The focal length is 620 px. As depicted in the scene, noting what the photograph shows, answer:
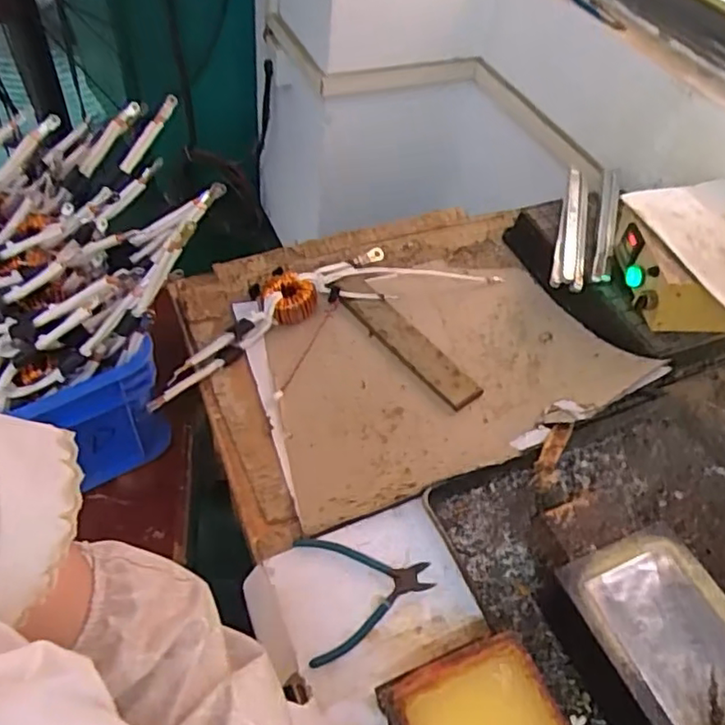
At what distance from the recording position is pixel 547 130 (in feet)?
4.430

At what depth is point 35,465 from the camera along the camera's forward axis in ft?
0.890

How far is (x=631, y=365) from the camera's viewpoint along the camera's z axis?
824 mm

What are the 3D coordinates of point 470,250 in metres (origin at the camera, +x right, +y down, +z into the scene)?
(0.185, -0.190, 1.063)

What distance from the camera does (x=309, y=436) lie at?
0.801 m

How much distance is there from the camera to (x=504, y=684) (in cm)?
53.9

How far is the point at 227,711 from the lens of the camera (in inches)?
14.33

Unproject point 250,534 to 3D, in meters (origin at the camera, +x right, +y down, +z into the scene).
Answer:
(-0.128, 0.196, 0.710)

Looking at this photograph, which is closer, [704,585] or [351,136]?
[704,585]

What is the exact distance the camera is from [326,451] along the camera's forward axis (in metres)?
0.786

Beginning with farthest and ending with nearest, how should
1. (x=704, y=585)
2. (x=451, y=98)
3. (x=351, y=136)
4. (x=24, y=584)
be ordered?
(x=351, y=136) > (x=451, y=98) > (x=704, y=585) > (x=24, y=584)

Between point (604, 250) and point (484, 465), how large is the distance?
455 millimetres

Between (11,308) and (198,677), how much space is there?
1.730 ft

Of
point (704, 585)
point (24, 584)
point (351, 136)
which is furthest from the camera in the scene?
point (351, 136)

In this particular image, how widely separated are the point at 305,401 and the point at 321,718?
1.258ft

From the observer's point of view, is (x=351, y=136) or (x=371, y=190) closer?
(x=351, y=136)

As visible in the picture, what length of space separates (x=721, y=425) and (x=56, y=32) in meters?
1.392

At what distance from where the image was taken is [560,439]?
0.750 meters

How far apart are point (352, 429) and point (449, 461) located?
132 mm

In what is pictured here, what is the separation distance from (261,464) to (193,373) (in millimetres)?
166

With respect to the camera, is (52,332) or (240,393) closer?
(52,332)

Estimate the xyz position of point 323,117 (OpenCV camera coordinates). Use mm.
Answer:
(-96, -610, 1550)

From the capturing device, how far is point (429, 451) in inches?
31.20
